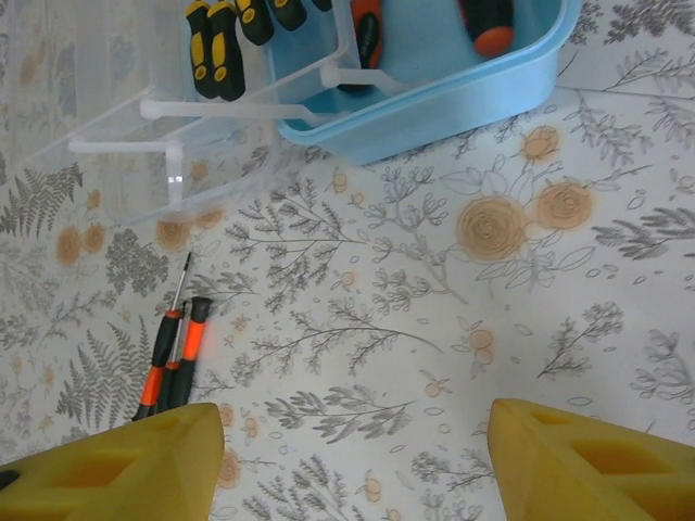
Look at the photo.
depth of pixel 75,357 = 40.2 cm
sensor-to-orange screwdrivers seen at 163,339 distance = 34.0 cm
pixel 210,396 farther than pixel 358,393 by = 5.2 cm
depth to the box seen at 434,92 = 20.1 cm
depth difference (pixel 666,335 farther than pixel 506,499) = 12.3 cm
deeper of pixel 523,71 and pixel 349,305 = Pixel 349,305
